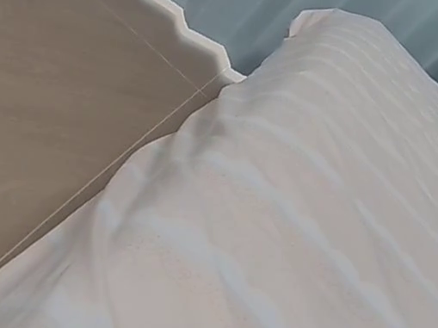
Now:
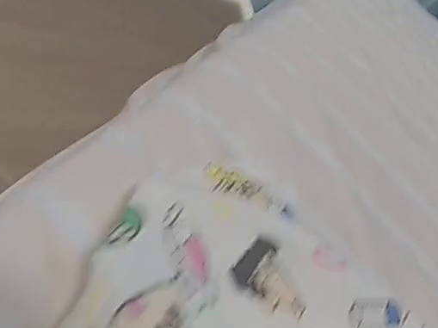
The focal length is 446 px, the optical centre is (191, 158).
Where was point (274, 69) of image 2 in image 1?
[300, 168]
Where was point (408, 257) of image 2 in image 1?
out of view
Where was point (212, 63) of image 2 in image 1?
[215, 160]
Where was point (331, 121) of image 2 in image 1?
[375, 245]
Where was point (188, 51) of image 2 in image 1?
[160, 105]
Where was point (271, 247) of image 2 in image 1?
out of view
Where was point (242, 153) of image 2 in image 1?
out of view
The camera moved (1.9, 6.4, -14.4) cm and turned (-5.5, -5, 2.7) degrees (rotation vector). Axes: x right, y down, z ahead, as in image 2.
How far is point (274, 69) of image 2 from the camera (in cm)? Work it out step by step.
Match in image 1: (300, 168)
Lens distortion: small
With the camera's turn undone = (300, 168) rotated by (5.5, 5, -2.7) degrees = (342, 119)
Parallax in x = 342 - 274 = 68 px
Pixels from centre = 342 - 191 = 151 px
Depth = (focal length · move right - pixels from centre · move ahead) / parallax = (446 · 1.9 - 151 · (-14.4)) / 68 = (847.4 - (-2174.4)) / 68 = 3021.8 / 68 = 44.4 cm
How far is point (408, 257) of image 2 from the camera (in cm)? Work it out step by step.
Match in image 1: out of view, so can't triangulate
Estimated depth ≈ 37.1 cm
